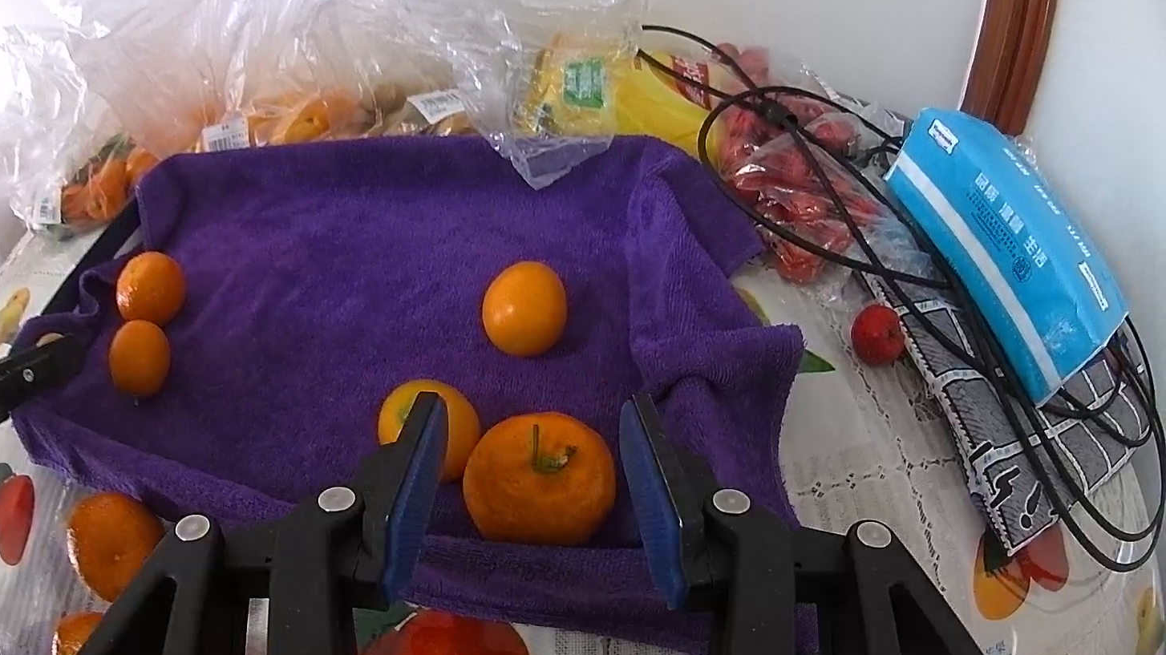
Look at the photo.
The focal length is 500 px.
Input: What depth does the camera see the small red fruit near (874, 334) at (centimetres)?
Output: 17.6 centimetres
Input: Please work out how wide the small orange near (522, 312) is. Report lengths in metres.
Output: 0.031 metres
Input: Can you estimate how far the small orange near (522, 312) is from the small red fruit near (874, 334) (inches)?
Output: 6.0 inches
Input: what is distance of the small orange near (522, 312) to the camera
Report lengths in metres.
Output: 0.177 metres
